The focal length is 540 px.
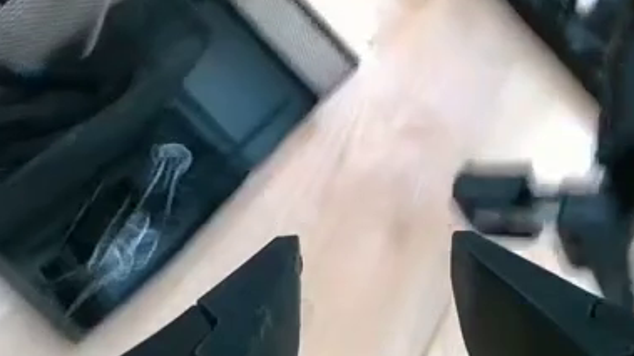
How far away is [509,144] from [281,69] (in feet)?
0.705

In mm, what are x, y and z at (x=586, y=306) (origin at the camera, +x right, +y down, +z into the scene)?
(36, 17, 72)

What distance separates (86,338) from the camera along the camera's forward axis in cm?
24.4

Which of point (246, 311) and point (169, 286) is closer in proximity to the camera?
point (246, 311)

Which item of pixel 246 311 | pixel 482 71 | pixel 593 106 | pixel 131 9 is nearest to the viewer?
pixel 246 311

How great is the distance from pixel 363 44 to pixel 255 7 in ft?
0.343

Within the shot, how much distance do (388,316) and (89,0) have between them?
9.26 inches

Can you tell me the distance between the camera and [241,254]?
0.970ft

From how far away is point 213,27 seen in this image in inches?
13.12

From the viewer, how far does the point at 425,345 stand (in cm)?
33.6

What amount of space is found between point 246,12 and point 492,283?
288 mm

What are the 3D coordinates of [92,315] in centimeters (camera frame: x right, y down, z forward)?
(-9.9, 6.1, 24.3)

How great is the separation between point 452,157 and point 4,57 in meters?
0.308

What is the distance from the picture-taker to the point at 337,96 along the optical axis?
371 mm

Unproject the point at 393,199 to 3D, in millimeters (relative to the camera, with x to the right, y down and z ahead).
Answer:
(52, 14, 365)

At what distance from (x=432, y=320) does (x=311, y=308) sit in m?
0.087

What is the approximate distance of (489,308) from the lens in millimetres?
87

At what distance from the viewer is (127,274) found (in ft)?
0.847

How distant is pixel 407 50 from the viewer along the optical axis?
427 millimetres

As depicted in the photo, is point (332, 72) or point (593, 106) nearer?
point (332, 72)

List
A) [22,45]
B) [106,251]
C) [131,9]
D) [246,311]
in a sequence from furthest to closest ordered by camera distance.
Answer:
[106,251] → [131,9] → [22,45] → [246,311]

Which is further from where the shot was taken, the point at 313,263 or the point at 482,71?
the point at 482,71

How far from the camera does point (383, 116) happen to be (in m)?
0.387
